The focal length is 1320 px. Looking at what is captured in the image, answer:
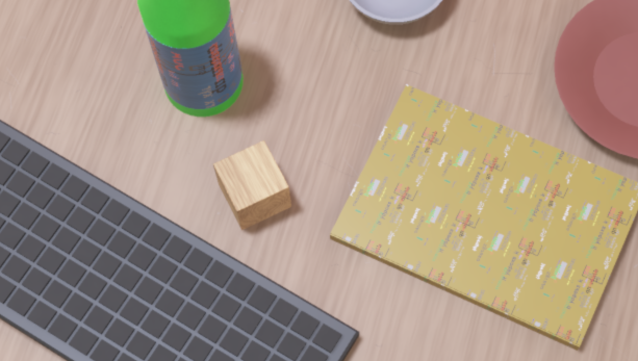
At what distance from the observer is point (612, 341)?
982 millimetres

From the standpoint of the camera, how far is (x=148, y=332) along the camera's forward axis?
978 mm

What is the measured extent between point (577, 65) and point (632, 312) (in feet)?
0.668

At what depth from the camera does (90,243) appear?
100.4 cm

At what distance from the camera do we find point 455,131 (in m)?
1.035

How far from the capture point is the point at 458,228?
3.299 ft

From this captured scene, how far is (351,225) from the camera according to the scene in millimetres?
1009

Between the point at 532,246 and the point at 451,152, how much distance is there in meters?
0.097

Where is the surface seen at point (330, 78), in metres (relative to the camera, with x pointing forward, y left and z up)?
(1.068, -0.009, 0.082)

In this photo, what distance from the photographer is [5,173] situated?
1.027 m

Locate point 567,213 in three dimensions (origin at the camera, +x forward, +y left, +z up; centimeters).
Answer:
(100.7, -19.0, -2.5)

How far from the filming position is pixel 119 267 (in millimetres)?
999

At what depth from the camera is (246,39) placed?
1.083 m

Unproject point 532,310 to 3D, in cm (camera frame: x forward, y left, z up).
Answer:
(98.0, -15.8, -9.7)

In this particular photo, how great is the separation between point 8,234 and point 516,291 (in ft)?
1.266
